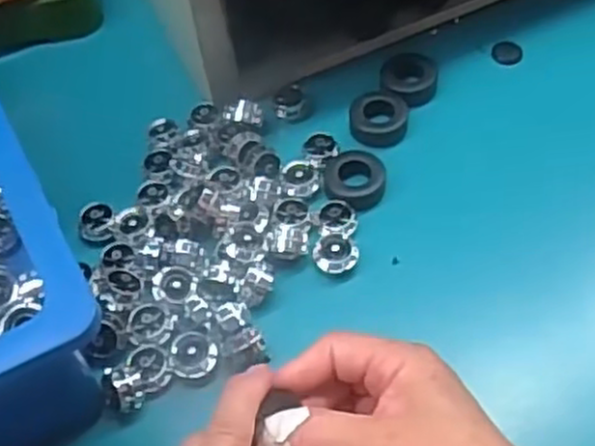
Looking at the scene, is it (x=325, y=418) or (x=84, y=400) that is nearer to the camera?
(x=325, y=418)

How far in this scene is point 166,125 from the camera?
0.513 m

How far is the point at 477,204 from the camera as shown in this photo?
620 mm

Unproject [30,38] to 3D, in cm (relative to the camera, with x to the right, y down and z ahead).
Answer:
(-19.5, -13.5, 56.9)

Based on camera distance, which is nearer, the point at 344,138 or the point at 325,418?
the point at 325,418

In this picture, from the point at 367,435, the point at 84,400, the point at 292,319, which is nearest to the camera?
the point at 367,435

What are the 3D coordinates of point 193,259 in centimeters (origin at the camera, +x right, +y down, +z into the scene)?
(-6.0, 2.1, 44.7)

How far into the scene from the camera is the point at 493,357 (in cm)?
63.9

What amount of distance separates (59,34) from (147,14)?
0.083 m

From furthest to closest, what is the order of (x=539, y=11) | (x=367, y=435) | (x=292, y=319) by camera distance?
(x=539, y=11) → (x=292, y=319) → (x=367, y=435)

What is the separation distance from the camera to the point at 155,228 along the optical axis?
46.5 cm

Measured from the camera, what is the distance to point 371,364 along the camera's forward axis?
1.119 ft

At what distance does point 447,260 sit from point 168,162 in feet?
0.856

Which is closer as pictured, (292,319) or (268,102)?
(292,319)

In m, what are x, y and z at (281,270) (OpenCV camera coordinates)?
(-0.009, 0.028, 0.448)

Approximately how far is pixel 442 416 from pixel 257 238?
0.558 feet

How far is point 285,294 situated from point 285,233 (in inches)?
1.41

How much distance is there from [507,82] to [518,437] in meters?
0.286

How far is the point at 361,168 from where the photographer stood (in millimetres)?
488

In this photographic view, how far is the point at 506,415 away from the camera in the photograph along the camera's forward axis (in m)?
0.633

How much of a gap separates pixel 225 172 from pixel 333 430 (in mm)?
221

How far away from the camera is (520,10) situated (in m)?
0.598

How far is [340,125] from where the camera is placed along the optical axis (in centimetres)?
52.8
